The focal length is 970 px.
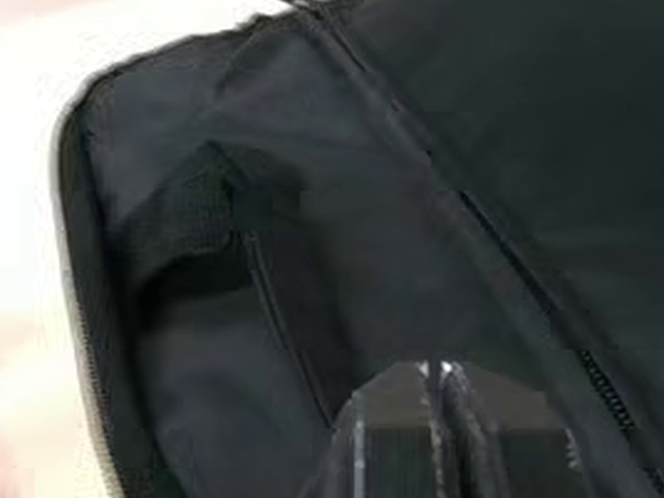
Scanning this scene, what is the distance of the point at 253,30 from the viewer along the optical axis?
33.0 centimetres

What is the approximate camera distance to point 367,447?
74 mm

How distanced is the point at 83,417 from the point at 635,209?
0.154 metres

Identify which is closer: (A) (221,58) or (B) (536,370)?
(B) (536,370)

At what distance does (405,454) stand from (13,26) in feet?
1.273

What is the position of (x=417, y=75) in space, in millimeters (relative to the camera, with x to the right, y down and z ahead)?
(26, -52, 302)

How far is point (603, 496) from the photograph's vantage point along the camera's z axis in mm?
72

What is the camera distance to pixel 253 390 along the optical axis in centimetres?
22.3

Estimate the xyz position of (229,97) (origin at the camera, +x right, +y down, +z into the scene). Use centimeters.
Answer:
(-3.2, -4.6, 30.7)

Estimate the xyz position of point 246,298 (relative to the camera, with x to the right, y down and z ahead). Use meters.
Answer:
(-0.021, 0.012, 0.242)

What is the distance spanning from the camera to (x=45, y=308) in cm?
29.6

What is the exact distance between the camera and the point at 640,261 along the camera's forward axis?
0.234 m

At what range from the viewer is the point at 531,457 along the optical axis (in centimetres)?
7.4

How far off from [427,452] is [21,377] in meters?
0.225

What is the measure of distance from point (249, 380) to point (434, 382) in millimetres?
143

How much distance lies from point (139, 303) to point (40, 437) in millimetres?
47

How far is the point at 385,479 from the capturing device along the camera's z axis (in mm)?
71

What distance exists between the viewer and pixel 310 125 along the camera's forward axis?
291mm

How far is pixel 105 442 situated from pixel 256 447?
0.036 m
